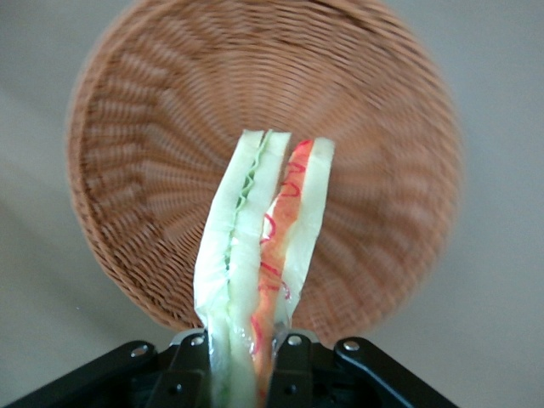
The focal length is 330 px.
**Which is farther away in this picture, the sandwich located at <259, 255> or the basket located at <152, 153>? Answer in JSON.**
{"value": "basket"}

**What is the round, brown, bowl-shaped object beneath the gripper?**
A wicker basket

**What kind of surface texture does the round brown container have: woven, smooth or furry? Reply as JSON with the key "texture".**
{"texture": "woven"}

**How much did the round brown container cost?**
The photo doesn't show its price, so I can't tell.

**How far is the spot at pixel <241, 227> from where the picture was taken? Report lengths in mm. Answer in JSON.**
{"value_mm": 134}

